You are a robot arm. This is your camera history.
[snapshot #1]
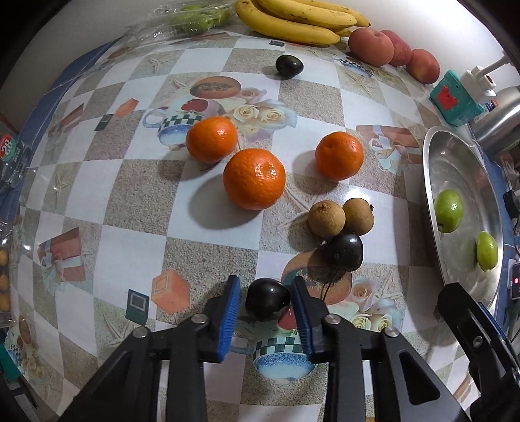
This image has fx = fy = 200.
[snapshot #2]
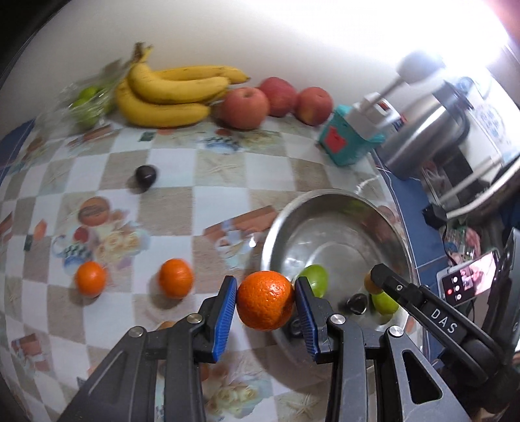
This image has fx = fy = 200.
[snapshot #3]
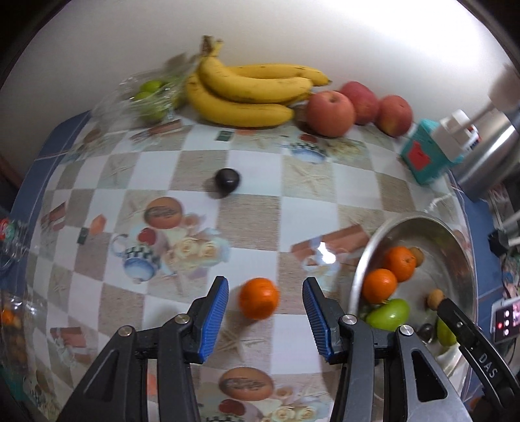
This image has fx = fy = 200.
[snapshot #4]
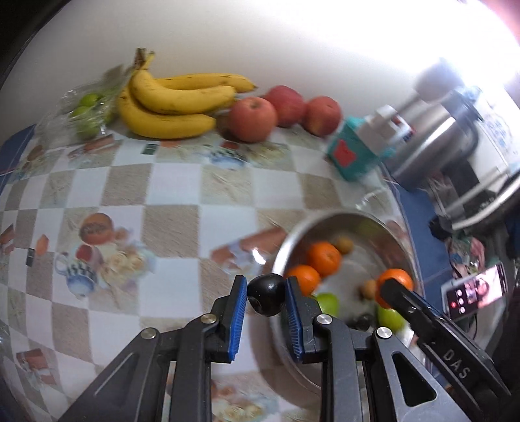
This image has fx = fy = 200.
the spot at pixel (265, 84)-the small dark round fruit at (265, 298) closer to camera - The small dark round fruit at (265, 298).
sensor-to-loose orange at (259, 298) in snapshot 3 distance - 15.1 centimeters.
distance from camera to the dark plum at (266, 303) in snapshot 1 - 10.8 centimeters.
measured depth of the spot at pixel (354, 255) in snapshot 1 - 12.0 centimeters.
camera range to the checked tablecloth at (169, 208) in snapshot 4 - 21.1 centimeters.
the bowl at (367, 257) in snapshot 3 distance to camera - 16.7 centimeters.
